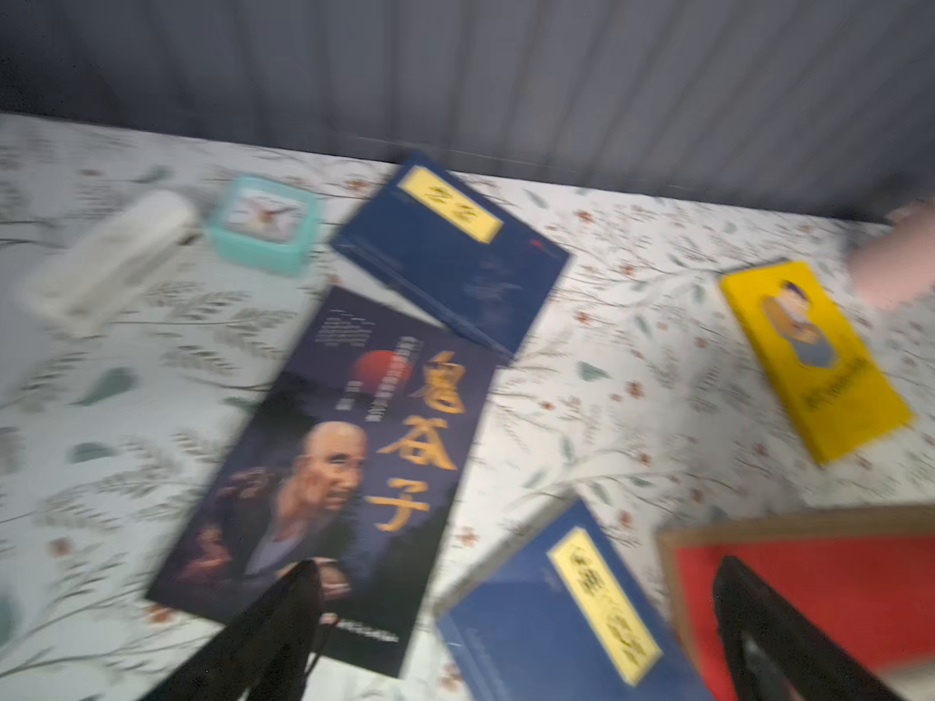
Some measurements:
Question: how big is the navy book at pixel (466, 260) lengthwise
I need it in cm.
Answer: roughly 17.8 cm

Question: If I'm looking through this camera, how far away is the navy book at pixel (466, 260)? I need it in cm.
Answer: roughly 35.9 cm

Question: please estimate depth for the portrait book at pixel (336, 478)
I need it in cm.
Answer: roughly 25.7 cm

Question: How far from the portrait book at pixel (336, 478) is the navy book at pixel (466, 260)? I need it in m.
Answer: roughly 0.199 m

